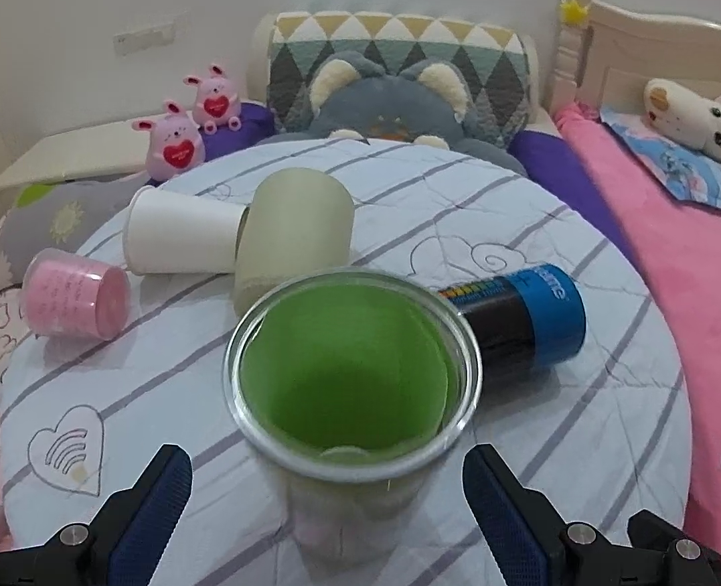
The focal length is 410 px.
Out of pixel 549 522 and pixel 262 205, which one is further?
pixel 262 205

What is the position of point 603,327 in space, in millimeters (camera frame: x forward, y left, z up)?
(282, -190, -21)

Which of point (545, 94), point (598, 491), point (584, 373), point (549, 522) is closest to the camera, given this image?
point (549, 522)

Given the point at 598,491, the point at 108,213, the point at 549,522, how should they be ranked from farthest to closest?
the point at 108,213 → the point at 598,491 → the point at 549,522

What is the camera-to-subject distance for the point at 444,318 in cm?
11.8

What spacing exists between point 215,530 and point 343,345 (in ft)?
0.430

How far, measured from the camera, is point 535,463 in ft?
0.682

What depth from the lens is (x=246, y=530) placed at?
17.9cm

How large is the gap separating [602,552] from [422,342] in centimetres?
7.8

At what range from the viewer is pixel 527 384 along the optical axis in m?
0.246

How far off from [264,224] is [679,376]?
0.332 metres

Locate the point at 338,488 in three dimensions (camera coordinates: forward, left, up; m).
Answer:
(0.084, 0.004, -0.043)

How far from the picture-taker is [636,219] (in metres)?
0.676

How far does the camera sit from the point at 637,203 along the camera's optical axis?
28.13 inches

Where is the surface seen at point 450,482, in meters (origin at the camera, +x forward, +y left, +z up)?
(0.203, -0.051, -0.101)

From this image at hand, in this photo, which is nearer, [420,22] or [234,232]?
[234,232]

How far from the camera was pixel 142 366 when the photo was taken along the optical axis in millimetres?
248

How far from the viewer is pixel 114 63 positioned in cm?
109.4

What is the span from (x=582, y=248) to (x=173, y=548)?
39.3cm

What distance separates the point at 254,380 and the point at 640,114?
53.50 inches

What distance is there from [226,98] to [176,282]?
0.688 m

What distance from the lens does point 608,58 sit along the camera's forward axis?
0.893 meters

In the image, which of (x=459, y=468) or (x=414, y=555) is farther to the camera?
(x=459, y=468)
